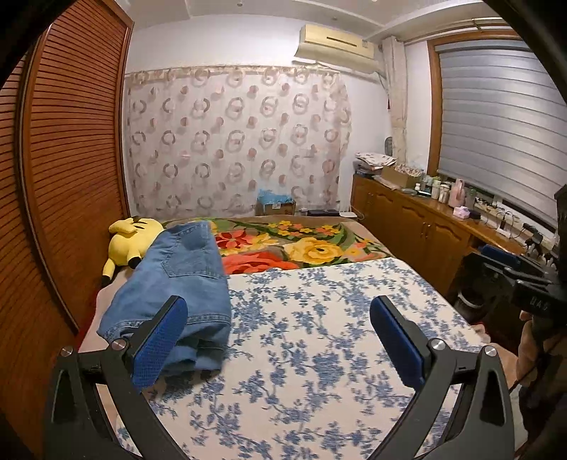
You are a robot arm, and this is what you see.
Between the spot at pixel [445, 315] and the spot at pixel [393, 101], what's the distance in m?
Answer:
2.111 m
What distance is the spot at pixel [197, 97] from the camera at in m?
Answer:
1.542 m
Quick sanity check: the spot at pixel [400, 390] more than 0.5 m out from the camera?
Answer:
no
